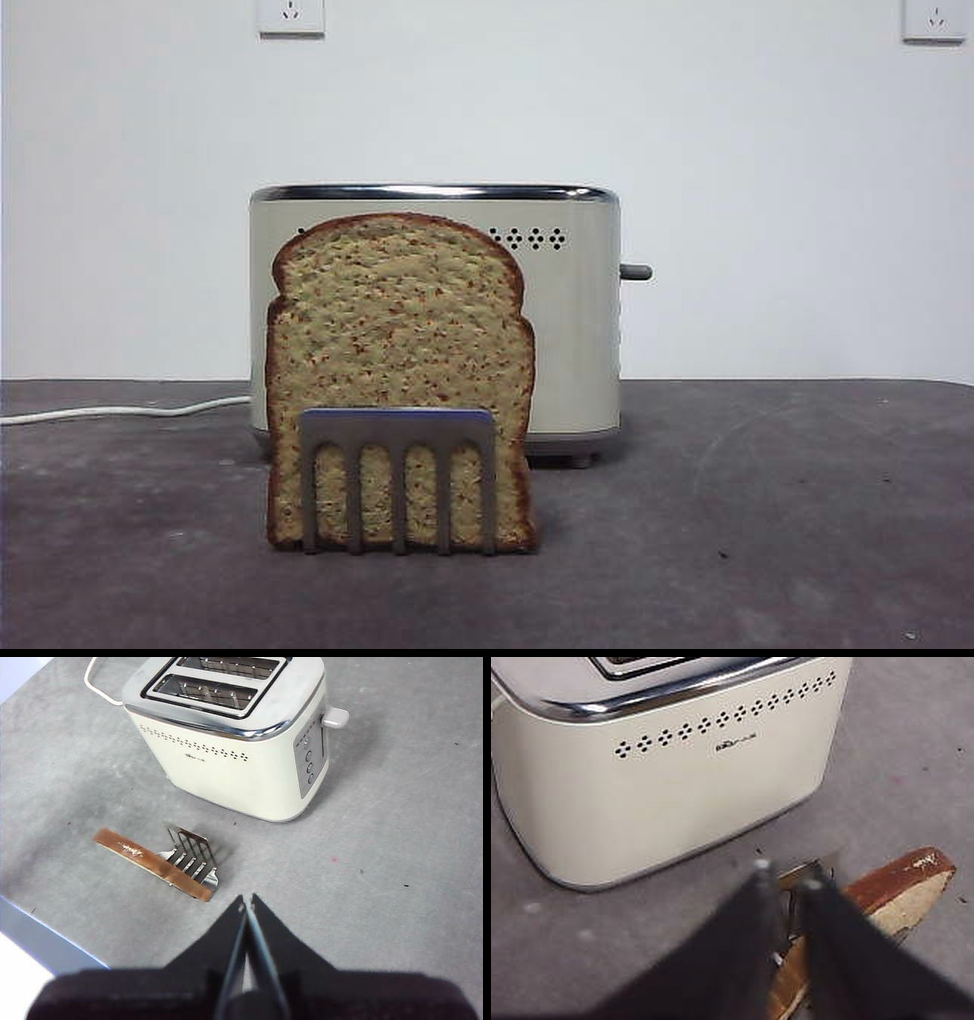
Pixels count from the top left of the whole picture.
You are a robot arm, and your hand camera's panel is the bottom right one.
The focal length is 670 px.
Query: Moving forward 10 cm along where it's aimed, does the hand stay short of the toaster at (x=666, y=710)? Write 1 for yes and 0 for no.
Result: 1
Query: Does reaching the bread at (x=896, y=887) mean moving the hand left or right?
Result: right
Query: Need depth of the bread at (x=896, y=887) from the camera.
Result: 37.2 cm
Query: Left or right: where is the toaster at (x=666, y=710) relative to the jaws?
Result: left
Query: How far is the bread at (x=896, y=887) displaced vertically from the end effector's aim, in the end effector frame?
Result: 13.0 cm down
